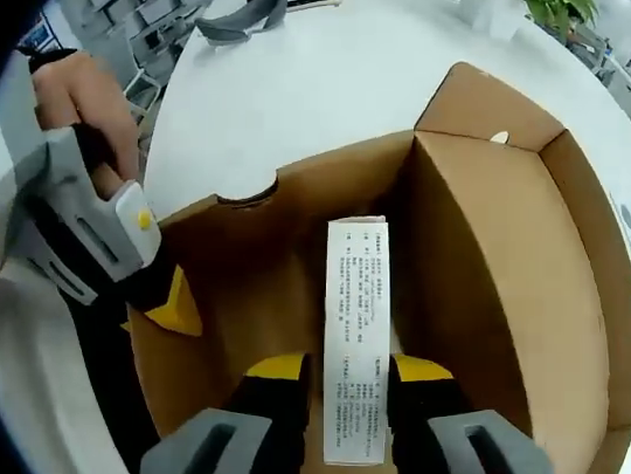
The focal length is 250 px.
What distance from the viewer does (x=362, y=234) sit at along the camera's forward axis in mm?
112

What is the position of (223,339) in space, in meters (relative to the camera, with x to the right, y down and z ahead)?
(-0.068, 0.074, 0.160)

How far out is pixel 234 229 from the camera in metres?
0.121

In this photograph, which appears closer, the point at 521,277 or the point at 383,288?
the point at 521,277

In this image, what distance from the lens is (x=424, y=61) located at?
0.802 feet

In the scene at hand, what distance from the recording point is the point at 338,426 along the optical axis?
0.269 feet

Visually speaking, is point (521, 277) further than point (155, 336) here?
No

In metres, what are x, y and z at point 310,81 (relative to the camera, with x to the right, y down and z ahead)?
(-0.010, -0.181, 0.247)

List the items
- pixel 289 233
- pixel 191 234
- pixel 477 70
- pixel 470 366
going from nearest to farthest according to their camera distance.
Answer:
pixel 477 70 < pixel 470 366 < pixel 191 234 < pixel 289 233

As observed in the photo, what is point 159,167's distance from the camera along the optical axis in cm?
23.9

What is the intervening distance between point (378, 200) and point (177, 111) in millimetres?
313

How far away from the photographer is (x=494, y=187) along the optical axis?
0.089 meters

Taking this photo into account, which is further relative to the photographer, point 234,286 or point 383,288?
point 234,286

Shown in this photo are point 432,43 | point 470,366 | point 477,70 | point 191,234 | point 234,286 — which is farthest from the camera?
point 432,43

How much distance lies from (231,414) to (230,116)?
10.85 inches

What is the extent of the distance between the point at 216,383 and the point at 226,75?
0.367 m

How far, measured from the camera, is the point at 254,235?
0.132 meters

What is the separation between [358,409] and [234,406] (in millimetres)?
53

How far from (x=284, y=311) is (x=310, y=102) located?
0.205 m

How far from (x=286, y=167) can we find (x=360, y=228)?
4.4cm

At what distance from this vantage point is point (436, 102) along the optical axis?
0.080m

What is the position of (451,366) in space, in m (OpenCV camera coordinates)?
(0.073, 0.070, 0.105)

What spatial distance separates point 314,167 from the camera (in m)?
0.096
